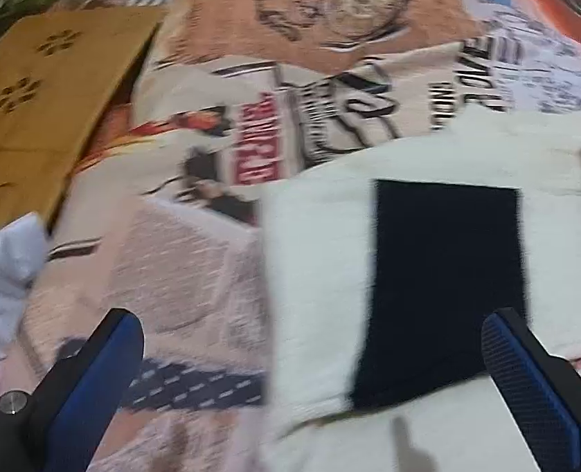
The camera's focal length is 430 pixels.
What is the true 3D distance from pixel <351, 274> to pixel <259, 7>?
442 mm
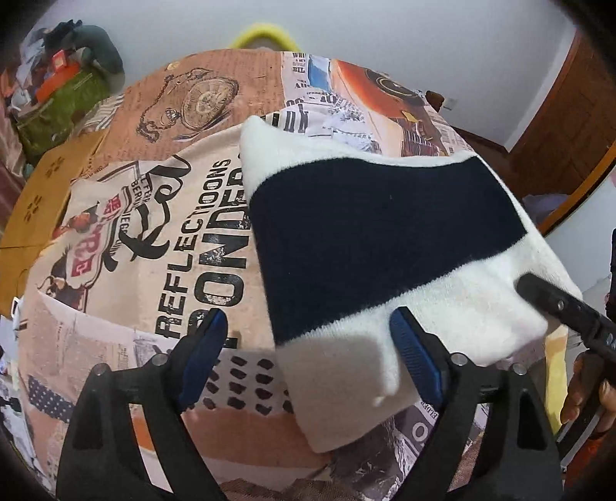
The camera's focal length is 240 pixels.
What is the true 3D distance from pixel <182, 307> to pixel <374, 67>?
1505 mm
